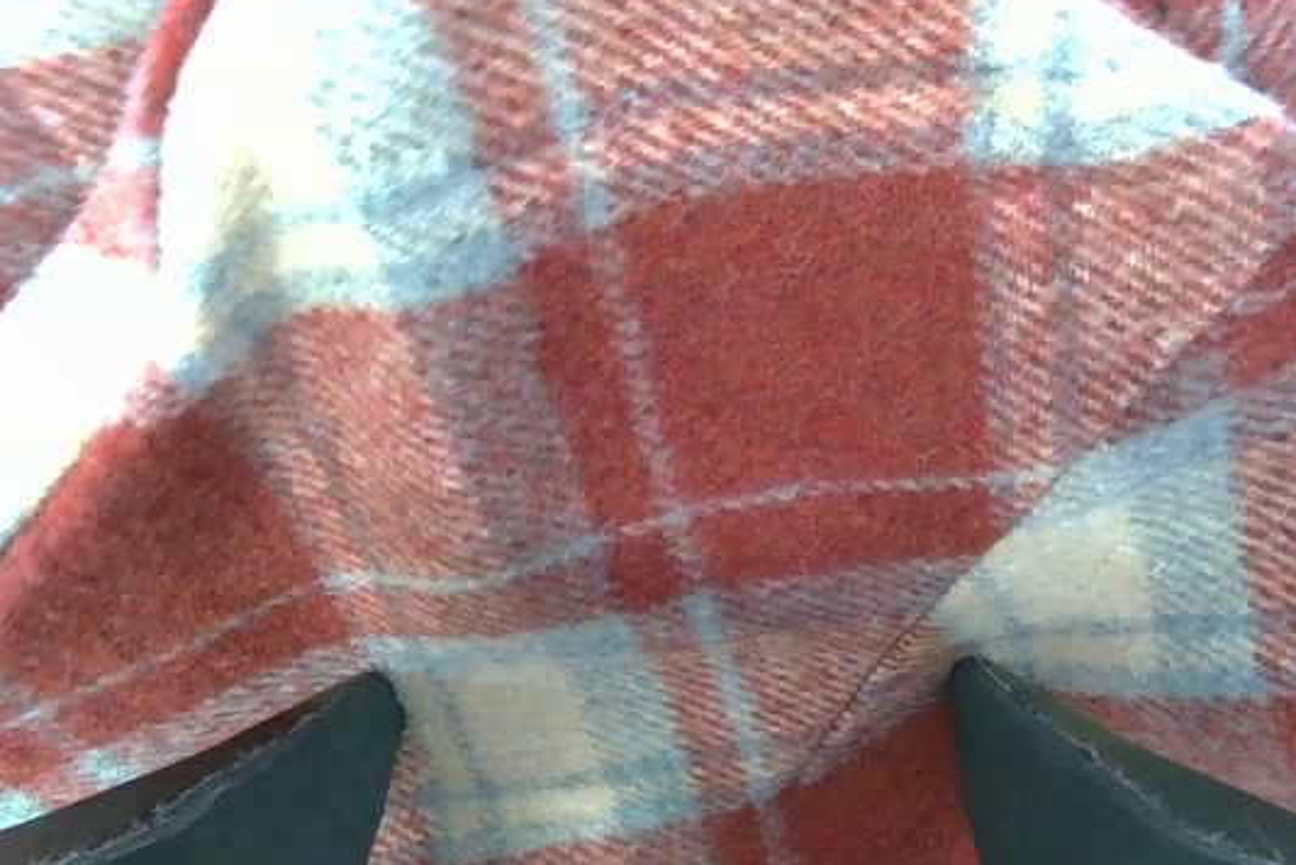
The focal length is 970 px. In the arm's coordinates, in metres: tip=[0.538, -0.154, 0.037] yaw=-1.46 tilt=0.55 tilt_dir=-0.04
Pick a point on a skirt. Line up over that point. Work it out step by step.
Skirt: pixel (727, 337)
Going straight down, the gripper lands at: (672, 687)
Offset right in the image: about 0.008 m
Offset up in the image: about 0.053 m
Image right, in the arm's axes = (cos(yaw), sin(yaw)) = (cos(-1.46), sin(-1.46)) = (0.111, -0.994)
Image up, in the arm's axes = (-sin(yaw), cos(yaw)) = (0.994, 0.111)
Move = offset right * image right + offset up * image up = 0.008 * (0.111, -0.994) + 0.053 * (0.994, 0.111) = (0.054, -0.002) m
New position = tip + move = (0.538, -0.154) + (0.054, -0.002) = (0.592, -0.156) m
Length of the move = sqrt(0.054^2 + (-0.002)^2) = 0.054 m
Already lined up (within 0.02 m)? 0.054 >= 0.02, so no
